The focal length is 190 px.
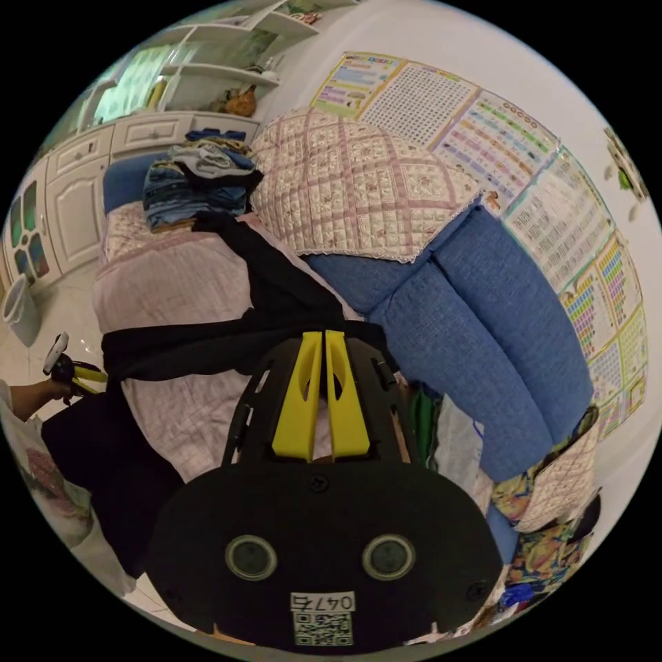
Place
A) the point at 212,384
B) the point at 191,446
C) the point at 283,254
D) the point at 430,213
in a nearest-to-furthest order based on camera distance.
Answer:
the point at 191,446 < the point at 212,384 < the point at 430,213 < the point at 283,254

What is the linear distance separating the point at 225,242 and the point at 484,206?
1203mm

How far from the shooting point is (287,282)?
0.712 m

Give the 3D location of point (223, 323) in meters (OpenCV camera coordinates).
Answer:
(-0.347, -0.049, 0.555)

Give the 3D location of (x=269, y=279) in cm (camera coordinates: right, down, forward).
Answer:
(-24.1, -22.4, 69.3)

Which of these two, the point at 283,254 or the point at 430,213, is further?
the point at 283,254

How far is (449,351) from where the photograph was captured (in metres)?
0.653

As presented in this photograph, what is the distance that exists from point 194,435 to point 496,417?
1063 millimetres

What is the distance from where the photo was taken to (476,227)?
0.589 m

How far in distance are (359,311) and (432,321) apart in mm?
312

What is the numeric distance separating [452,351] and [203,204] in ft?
4.226

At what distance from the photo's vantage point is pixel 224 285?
633 millimetres

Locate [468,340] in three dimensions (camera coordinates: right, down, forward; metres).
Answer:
(0.518, 0.006, 0.635)

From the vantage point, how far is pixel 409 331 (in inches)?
27.86

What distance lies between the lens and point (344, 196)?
0.663m

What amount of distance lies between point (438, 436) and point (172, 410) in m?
0.696

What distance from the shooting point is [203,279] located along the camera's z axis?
1.972ft

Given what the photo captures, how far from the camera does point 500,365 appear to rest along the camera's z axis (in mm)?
608

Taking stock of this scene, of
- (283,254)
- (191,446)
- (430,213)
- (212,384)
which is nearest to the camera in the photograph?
(191,446)

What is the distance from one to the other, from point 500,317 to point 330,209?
804mm

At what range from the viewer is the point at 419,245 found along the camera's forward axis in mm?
648

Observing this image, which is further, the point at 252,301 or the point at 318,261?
the point at 318,261

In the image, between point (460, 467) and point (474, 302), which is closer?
point (460, 467)
